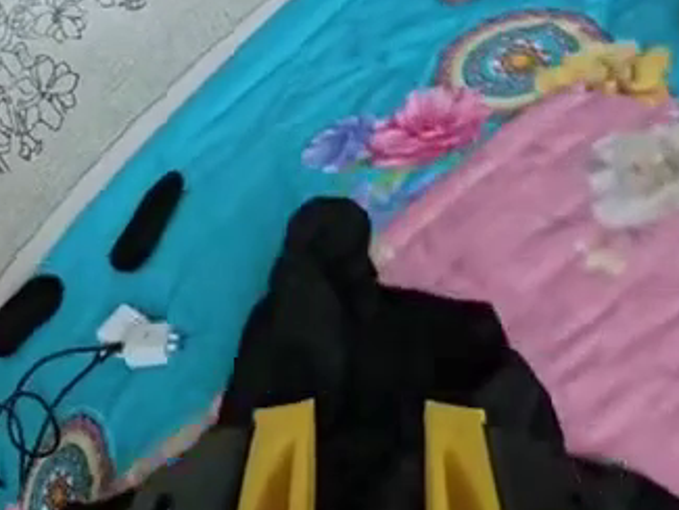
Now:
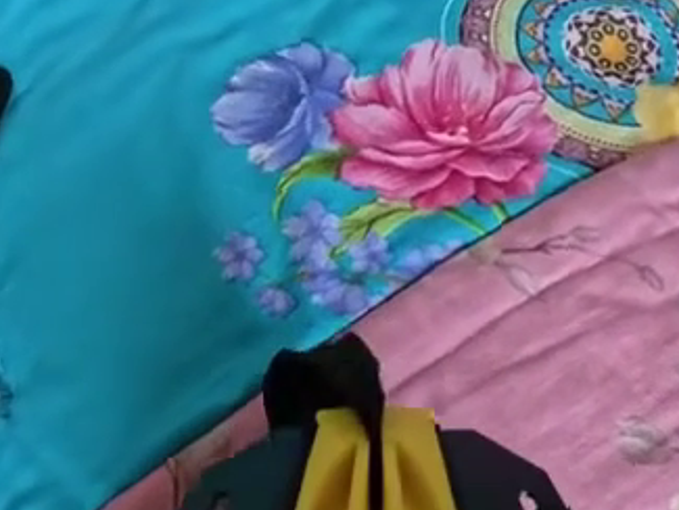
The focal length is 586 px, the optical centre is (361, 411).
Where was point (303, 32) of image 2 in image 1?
[350, 110]
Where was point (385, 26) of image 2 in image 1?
[393, 94]
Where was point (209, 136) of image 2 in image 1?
[302, 173]
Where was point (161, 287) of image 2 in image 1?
[278, 245]
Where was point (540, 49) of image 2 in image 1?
[477, 75]
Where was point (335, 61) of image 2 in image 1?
[367, 118]
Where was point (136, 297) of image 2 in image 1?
[264, 255]
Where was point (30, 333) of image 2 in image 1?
[198, 305]
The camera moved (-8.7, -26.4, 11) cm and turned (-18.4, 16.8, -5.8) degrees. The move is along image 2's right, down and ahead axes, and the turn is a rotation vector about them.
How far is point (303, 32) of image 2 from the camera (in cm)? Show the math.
Same point in image 1: (350, 110)
Lens distortion: too large to triangulate
Depth by eye ≈ 32.8 cm
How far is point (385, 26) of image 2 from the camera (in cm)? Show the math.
Same point in image 1: (393, 94)
Lens distortion: too large to triangulate
Depth by eye ≈ 31.9 cm
